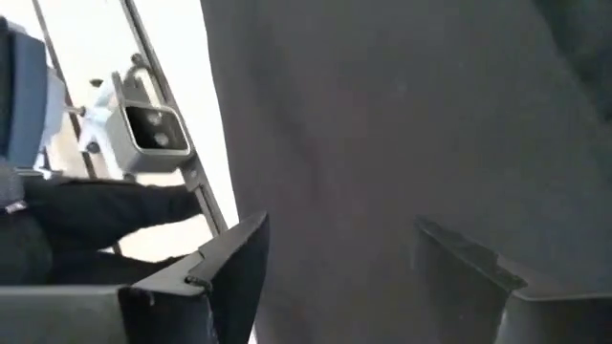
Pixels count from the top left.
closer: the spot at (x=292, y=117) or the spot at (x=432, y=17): the spot at (x=432, y=17)
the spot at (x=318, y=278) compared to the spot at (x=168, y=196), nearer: the spot at (x=318, y=278)
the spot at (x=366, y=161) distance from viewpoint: 18.7 centimeters
